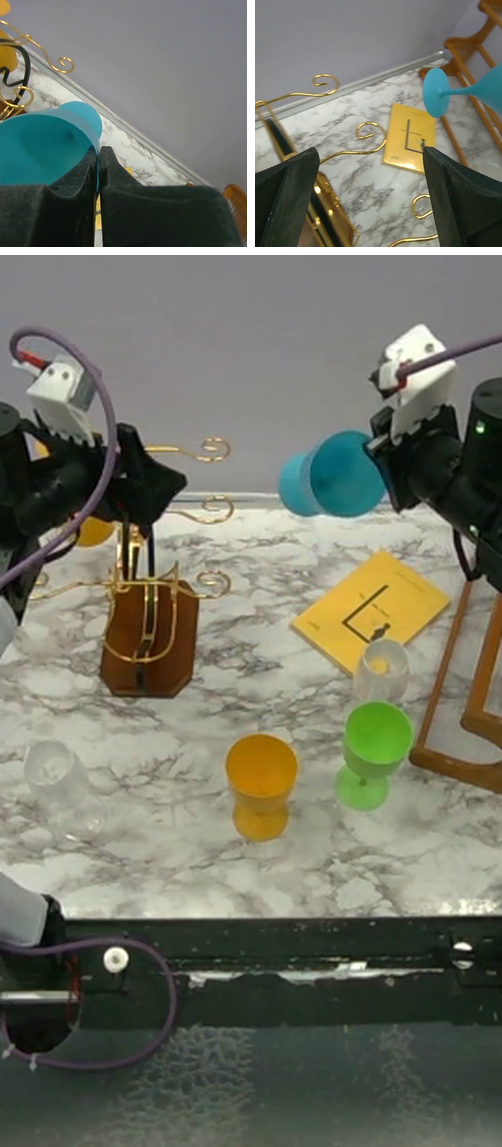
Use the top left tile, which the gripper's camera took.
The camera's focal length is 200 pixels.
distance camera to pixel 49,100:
64.3 cm
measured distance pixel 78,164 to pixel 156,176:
57.8 cm
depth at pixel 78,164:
10.4 cm
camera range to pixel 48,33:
62.8 cm
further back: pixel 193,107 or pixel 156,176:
pixel 156,176
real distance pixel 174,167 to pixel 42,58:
60.0 cm
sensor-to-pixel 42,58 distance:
71.2 cm
